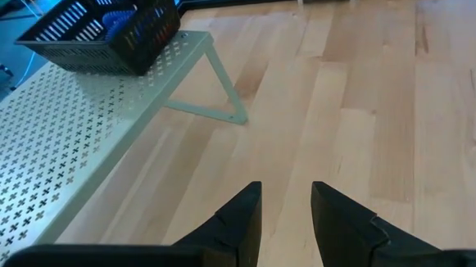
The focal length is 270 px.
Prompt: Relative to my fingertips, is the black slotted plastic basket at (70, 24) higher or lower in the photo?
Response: higher

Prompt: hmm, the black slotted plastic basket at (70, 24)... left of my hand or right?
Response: left

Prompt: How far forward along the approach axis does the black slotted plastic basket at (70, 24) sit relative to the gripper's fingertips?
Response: 253 mm

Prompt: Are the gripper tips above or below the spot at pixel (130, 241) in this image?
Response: above

